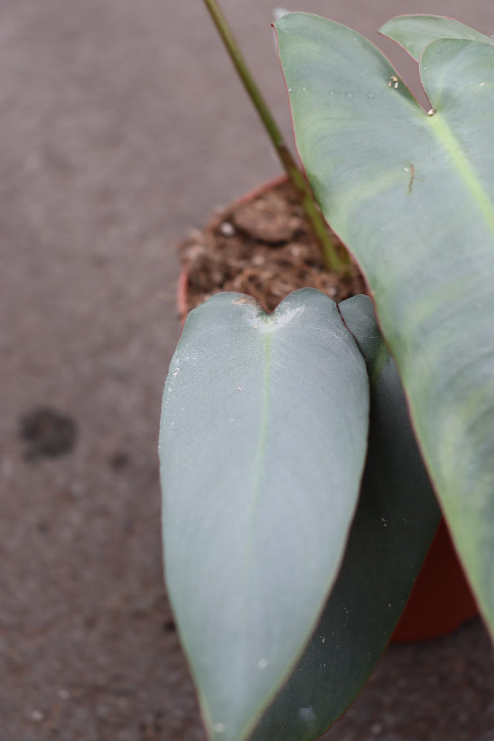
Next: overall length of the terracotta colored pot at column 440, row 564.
140 mm
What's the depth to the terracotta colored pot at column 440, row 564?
255 mm
